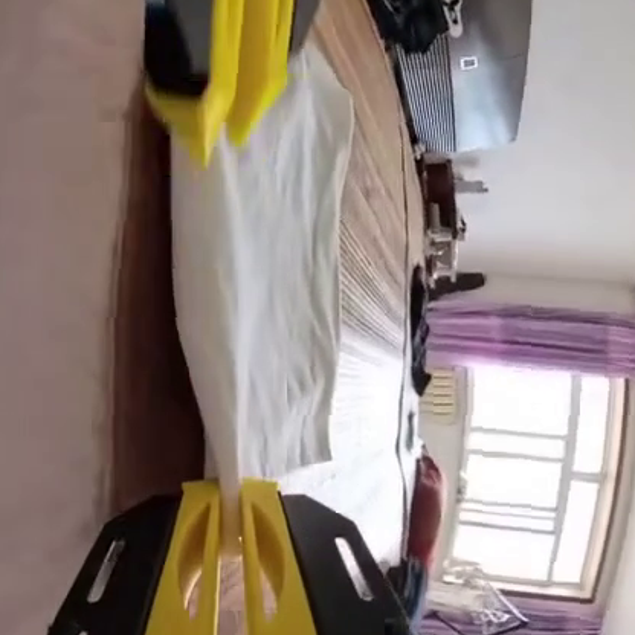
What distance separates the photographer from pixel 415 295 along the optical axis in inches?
72.08

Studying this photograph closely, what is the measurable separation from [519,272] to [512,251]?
0.711m

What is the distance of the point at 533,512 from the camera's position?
15.989ft

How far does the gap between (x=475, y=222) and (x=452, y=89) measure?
78.21 inches

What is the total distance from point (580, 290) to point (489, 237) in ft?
5.394

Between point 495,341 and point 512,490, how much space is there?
1905 millimetres

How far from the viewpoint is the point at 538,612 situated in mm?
4256

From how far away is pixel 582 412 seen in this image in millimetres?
4932

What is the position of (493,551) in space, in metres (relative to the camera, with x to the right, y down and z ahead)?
(2.443, 2.869, 4.882)

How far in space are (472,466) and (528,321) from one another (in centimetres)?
193.5

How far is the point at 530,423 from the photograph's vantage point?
200.44 inches

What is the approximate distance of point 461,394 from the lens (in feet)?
17.229

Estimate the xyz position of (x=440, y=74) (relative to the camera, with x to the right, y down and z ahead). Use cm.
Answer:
(68.8, -133.0, 218.2)

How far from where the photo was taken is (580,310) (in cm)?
491.1

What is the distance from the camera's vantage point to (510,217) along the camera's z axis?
12.803 ft

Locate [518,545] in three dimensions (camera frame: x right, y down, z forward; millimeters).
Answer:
(2755, 2751, 4824)

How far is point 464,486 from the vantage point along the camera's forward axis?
16.895 feet

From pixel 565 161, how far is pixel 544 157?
0.547 feet
